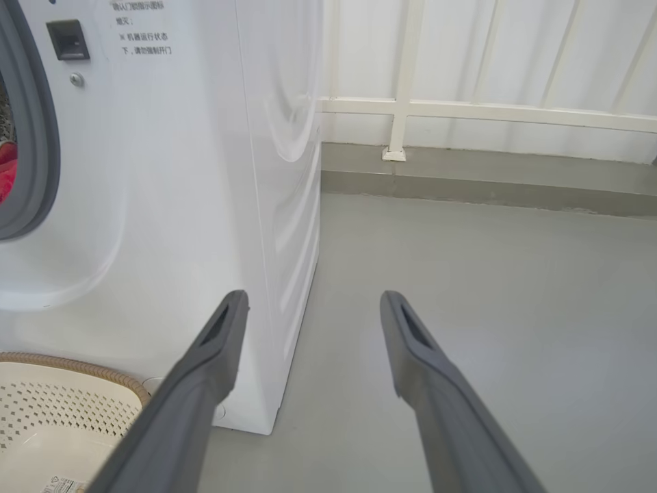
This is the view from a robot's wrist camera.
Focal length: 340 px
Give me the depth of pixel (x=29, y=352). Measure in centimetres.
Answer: 39.1 cm.
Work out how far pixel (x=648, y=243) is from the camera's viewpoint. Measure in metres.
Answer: 0.920 m.
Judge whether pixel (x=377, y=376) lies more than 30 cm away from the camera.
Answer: Yes.
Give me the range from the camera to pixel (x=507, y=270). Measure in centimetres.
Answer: 81.0 cm.
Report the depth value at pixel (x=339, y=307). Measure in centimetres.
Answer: 68.3 cm.
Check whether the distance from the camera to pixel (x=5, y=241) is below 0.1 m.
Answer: No.
